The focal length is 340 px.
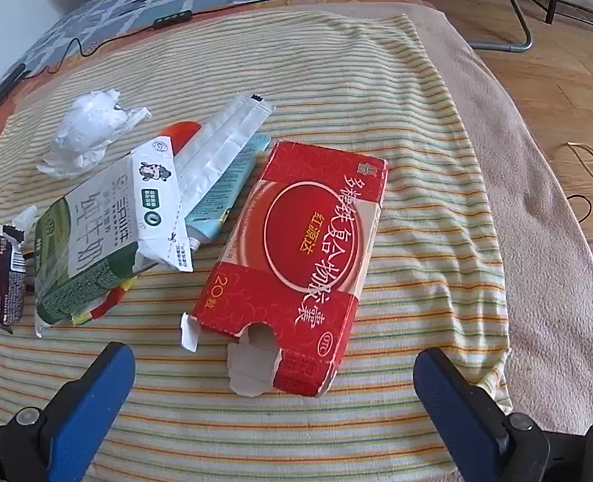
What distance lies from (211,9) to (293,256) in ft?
1.663

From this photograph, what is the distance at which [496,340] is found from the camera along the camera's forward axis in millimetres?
166

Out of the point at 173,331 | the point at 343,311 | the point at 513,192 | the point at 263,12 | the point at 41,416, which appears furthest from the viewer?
the point at 263,12

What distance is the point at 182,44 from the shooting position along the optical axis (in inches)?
14.28

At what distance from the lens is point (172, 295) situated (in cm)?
20.3

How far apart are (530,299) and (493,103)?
19.3 cm

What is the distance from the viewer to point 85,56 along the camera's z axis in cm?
46.9

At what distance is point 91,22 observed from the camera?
2.283 feet

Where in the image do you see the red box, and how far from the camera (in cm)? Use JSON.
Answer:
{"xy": [297, 261], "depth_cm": 18.1}

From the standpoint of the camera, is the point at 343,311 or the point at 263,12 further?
the point at 263,12

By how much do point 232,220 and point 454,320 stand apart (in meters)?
0.153

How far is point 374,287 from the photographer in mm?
192

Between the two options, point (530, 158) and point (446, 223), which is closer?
point (446, 223)

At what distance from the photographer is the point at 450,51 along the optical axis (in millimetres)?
322

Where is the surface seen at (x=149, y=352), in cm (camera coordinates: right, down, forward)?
(-8.8, 6.7, 18.6)

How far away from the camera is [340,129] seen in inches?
10.16

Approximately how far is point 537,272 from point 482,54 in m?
1.008

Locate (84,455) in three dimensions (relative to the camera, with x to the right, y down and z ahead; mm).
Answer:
(-52, 54, 61)
